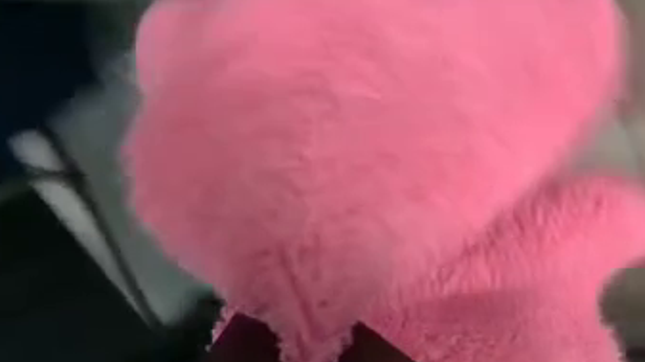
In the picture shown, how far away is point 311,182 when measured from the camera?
112 millimetres

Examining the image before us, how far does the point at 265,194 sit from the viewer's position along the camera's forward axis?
0.364ft

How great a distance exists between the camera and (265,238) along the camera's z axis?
107mm

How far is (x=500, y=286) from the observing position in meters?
0.123

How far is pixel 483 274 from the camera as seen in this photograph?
123 mm

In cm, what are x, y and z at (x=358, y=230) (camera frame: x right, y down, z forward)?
(0.6, 0.9, 10.9)

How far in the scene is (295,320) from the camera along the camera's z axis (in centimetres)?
9.0

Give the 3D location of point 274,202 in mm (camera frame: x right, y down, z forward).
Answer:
(-9, 4, 110)

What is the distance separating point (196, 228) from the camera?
0.112 meters

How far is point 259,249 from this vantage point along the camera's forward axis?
0.106 meters

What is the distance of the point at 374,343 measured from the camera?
0.084 m
